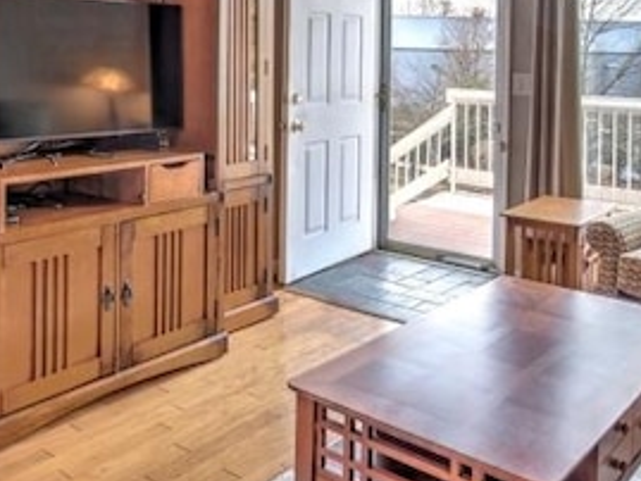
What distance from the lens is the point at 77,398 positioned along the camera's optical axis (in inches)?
123

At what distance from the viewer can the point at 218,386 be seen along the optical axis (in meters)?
3.42

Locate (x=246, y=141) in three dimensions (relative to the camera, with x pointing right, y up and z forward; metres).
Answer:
(-0.37, 0.49, 4.23)

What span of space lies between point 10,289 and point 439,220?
3570mm

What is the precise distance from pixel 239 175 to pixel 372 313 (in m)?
0.97

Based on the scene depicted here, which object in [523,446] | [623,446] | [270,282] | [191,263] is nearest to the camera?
[523,446]

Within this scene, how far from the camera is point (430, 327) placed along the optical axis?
2.56 m

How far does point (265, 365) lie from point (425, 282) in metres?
1.51

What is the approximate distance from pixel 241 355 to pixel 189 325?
0.30 m

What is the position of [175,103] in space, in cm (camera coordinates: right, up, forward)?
(-63, 59, 369)

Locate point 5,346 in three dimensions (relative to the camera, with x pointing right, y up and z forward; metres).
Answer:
(-1.05, -0.35, 2.89)

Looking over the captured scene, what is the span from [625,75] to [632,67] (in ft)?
0.18

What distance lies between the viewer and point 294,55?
467 cm

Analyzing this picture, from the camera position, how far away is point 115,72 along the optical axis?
11.3ft

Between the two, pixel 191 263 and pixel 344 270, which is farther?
pixel 344 270

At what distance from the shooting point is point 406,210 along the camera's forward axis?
19.6 ft

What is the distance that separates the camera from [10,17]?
3.04 meters

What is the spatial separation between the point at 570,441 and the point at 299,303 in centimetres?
278

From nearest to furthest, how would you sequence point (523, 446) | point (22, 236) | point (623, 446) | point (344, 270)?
point (523, 446) < point (623, 446) < point (22, 236) < point (344, 270)

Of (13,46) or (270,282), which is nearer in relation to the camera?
(13,46)

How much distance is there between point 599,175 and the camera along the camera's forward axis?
16.1 feet

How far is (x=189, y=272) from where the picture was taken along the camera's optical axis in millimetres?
3570

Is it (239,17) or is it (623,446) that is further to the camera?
(239,17)
